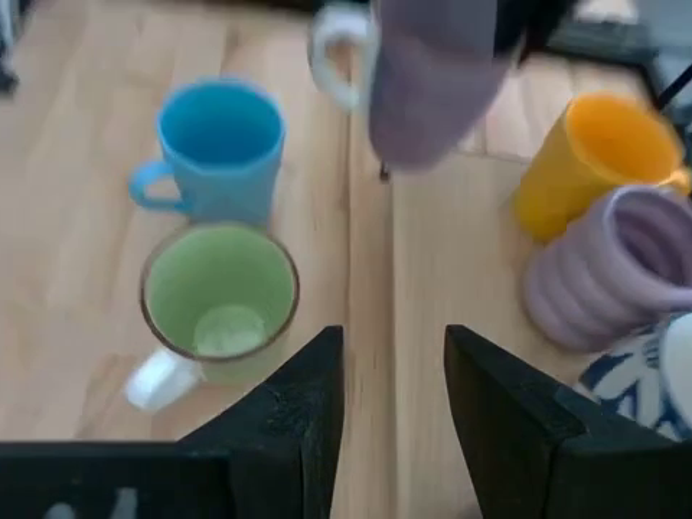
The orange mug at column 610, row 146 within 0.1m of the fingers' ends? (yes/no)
No.
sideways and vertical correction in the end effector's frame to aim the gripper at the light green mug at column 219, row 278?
Left: 0.104m, down: 0.068m.
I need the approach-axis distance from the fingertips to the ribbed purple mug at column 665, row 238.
Around 0.205m.
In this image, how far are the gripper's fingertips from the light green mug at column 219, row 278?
Around 0.236m.
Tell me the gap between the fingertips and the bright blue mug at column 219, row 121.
Around 0.311m.
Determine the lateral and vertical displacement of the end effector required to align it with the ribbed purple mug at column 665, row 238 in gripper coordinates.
Right: 0.200m, down: 0.040m.
